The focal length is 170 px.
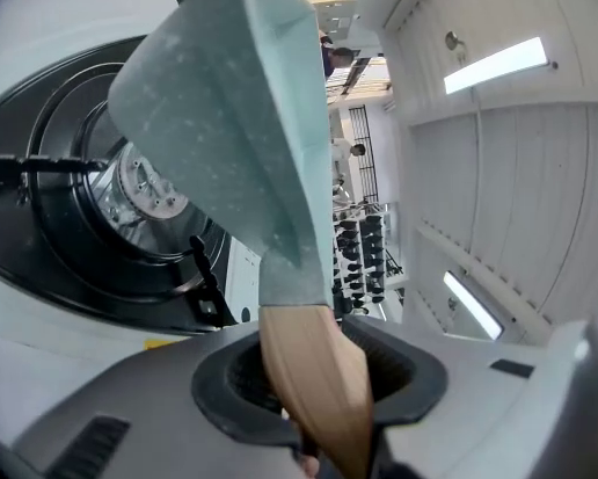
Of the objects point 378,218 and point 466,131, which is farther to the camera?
point 378,218

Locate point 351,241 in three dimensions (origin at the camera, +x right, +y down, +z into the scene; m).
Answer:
(0.879, 0.044, 2.838)

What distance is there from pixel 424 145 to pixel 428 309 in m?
3.35

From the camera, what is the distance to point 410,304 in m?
3.71

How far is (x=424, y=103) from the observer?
76.82 inches

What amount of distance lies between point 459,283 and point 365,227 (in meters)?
1.61

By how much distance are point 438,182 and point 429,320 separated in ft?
9.35

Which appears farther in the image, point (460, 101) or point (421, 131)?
point (421, 131)

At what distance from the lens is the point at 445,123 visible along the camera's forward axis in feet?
5.55

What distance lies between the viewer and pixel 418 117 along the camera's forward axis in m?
2.16

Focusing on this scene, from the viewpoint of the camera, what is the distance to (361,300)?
3.11 metres

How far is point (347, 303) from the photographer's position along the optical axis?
2.79m

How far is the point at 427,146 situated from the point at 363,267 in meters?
2.46

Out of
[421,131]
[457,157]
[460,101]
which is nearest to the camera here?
[460,101]

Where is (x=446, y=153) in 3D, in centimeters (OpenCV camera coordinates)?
(216.3, -126.2, 188.7)

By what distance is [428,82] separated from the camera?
1653 millimetres

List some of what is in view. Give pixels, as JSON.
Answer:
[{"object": "handle", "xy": [313, 379]}, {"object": "pan", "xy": [236, 106]}]

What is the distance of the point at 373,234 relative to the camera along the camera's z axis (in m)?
2.78
